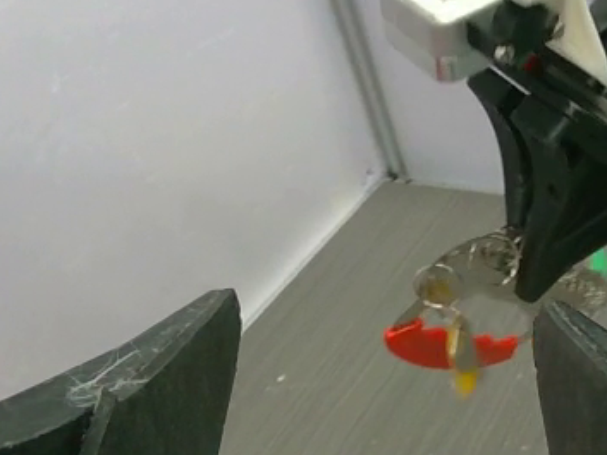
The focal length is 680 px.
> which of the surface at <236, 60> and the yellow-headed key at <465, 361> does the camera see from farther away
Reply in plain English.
In terms of distance to the camera, between the surface at <236, 60> and the yellow-headed key at <465, 361> the larger belongs to the surface at <236, 60>.
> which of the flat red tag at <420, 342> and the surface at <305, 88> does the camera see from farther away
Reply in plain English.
In terms of distance to the camera, between the flat red tag at <420, 342> and the surface at <305, 88> the larger belongs to the surface at <305, 88>.
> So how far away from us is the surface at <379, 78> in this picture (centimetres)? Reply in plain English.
In this image, the depth of the surface at <379, 78> is roughly 101.7 cm.
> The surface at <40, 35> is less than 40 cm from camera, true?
No.
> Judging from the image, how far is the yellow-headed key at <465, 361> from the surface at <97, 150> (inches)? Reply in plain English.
The straight-line distance between the yellow-headed key at <465, 361> and the surface at <97, 150> is 21.2 in.
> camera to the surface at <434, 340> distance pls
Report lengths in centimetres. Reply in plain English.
In this image, the depth of the surface at <434, 340> is roughly 31.7 cm.
